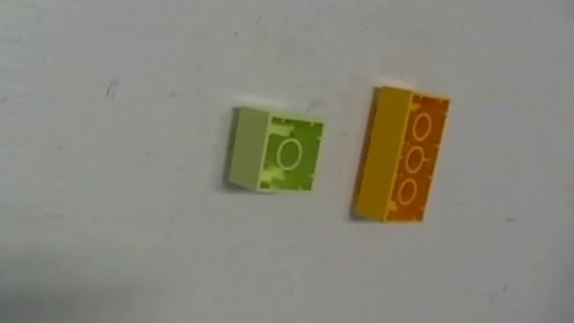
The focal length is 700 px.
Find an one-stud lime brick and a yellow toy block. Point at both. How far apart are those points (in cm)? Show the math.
One-stud lime brick: pixel (274, 152), depth ~ 28.0 cm
Yellow toy block: pixel (408, 119), depth ~ 33.2 cm
Offset in the image plane ~ 6.8 cm
Depth offset = 33.2 - 28.0 = 5.2 cm
Distance = sqrt(offset in the image plane**2 + depth offset**2) = sqrt(6.8**2 + 5.2**2) = 8.6 cm
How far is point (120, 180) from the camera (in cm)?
26.1
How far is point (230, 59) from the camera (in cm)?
27.6
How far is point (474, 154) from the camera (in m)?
0.41
